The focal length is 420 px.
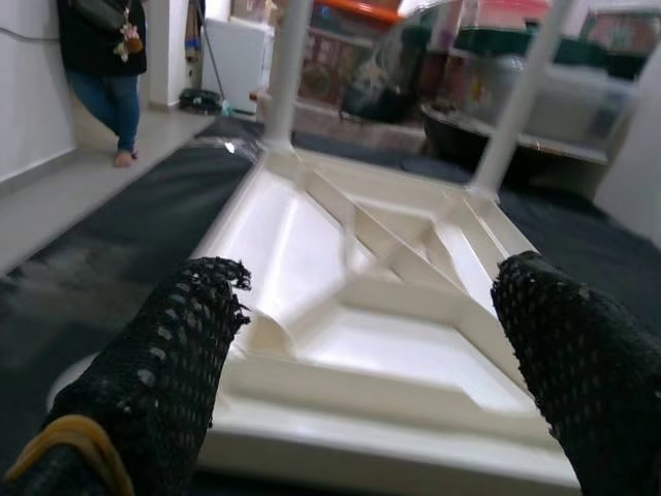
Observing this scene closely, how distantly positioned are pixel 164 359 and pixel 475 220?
1.455 ft

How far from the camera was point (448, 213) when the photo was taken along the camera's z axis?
48.8 cm

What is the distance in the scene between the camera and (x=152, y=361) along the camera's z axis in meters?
0.062

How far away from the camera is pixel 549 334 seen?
7.9 centimetres

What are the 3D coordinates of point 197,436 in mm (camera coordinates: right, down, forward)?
(-22, 33, 70)

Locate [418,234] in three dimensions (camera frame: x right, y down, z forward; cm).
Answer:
(9.8, -1.0, 45.1)

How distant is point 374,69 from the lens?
1.035m

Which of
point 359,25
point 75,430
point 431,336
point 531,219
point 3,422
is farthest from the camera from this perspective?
point 359,25

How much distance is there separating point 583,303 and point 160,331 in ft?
0.238

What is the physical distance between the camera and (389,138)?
3.479 feet

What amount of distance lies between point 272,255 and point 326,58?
33.58 inches

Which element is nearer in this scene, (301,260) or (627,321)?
(627,321)

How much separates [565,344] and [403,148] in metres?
1.042

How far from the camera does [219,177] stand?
0.493m

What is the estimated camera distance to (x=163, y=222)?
37.9 centimetres

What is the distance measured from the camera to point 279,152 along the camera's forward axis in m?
0.505

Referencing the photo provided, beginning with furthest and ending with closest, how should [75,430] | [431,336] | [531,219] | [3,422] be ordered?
[531,219], [431,336], [3,422], [75,430]

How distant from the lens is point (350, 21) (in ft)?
3.293

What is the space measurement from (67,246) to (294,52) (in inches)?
12.20

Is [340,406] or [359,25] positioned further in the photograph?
[359,25]

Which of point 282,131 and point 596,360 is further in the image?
point 282,131

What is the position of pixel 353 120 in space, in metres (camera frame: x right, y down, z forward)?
(0.062, -0.307, 1.040)

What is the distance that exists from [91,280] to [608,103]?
91.0cm
